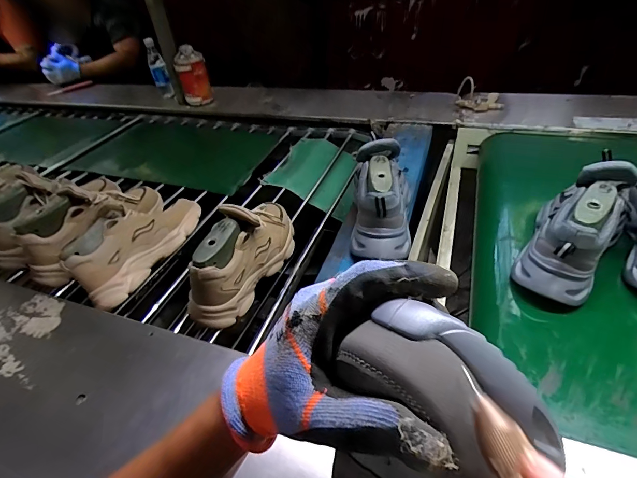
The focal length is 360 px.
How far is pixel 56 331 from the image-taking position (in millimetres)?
597

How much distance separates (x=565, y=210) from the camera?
54.7 cm

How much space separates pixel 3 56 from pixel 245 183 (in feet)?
6.24

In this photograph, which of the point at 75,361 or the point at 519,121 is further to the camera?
the point at 519,121

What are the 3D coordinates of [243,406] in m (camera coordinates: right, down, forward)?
(-0.045, 0.100, 0.214)

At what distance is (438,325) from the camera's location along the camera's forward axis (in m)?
0.17

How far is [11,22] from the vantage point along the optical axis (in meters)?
1.65

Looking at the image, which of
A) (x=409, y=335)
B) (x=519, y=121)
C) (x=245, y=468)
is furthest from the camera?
(x=519, y=121)

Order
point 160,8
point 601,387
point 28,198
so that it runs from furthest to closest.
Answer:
point 160,8 → point 28,198 → point 601,387

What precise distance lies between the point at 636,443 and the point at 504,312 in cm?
21.1

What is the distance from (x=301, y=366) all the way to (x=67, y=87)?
1.81 meters

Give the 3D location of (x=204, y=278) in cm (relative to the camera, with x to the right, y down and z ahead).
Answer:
(-17.3, 5.9, 54.6)

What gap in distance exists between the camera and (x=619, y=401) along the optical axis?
437mm

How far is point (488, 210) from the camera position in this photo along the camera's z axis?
80.3 centimetres

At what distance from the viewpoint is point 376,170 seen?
2.033ft

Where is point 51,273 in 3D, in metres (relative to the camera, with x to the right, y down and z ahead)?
(-0.558, 0.072, 0.749)

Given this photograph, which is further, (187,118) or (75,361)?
(187,118)

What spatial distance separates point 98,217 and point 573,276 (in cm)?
82.0

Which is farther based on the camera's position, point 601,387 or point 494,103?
point 494,103

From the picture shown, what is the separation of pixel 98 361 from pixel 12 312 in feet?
0.69

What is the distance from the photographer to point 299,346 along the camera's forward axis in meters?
0.19

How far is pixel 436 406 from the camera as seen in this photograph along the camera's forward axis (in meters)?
0.15

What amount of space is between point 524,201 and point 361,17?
1956mm
